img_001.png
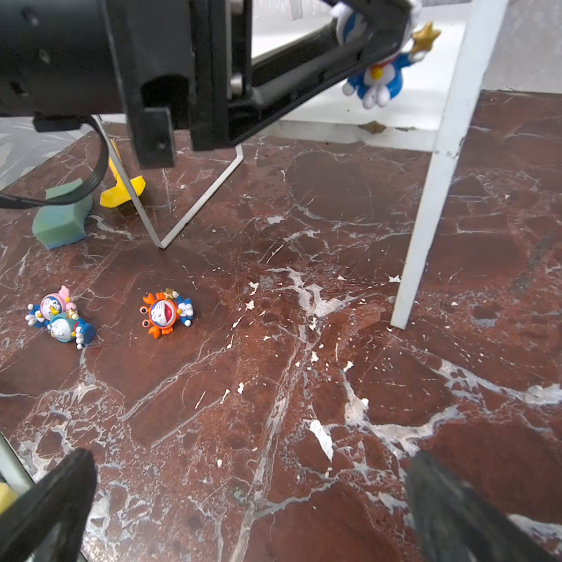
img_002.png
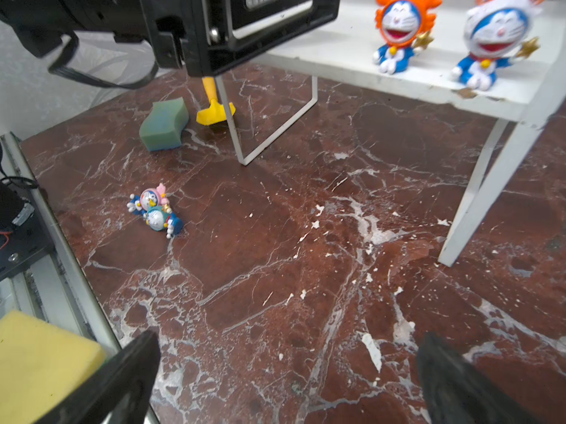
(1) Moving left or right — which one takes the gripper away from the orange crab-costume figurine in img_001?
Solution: right
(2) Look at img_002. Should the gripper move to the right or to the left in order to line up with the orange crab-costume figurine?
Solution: right
